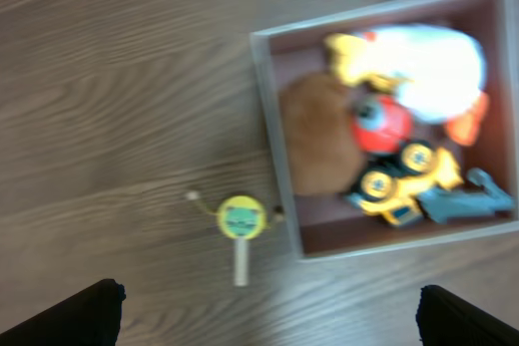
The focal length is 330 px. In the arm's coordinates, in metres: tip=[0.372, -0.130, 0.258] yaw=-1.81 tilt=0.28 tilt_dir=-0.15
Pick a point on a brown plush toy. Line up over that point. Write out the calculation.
Brown plush toy: at (327, 158)
Going straight down, the gripper lands at: (278, 169)
Offset right in the picture ≈ 0.042 m
Offset up in the picture ≈ 0.022 m
Picture right, in the arm's axes = (cos(yaw), sin(yaw)) = (cos(-1.81), sin(-1.81)) = (-0.237, -0.972)
Picture up, in the arm's axes = (-sin(yaw), cos(yaw)) = (0.972, -0.237)
Move = offset right × picture right + offset up × picture up = 0.042 × (-0.237, -0.972) + 0.022 × (0.972, -0.237) = (0.011, -0.046) m
New position = tip + move = (0.372, -0.130) + (0.011, -0.046) = (0.383, -0.176) m
Distance to move = √(0.011² + (-0.046)²) = 0.047 m
Lined up to begin with (within 0.02 m)? 0.047 ≥ 0.02, so no
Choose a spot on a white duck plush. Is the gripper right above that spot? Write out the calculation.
White duck plush: at (418, 60)
Going straight down, the gripper lands at: (278, 169)
Offset right in the picture ≈ 0.121 m
Offset up in the picture ≈ 0.105 m
Picture right, in the arm's axes = (cos(yaw), sin(yaw)) = (cos(-1.81), sin(-1.81)) = (-0.237, -0.972)
Picture up, in the arm's axes = (-sin(yaw), cos(yaw)) = (0.972, -0.237)
Move = offset right × picture right + offset up × picture up = 0.121 × (-0.237, -0.972) + 0.105 × (0.972, -0.237) = (0.073, -0.142) m
New position = tip + move = (0.372, -0.130) + (0.073, -0.142) = (0.445, -0.272) m
Distance to move = √(0.073² + (-0.142)²) = 0.160 m
Lined up (within 0.02 m)? 0.160 ≥ 0.02, so no
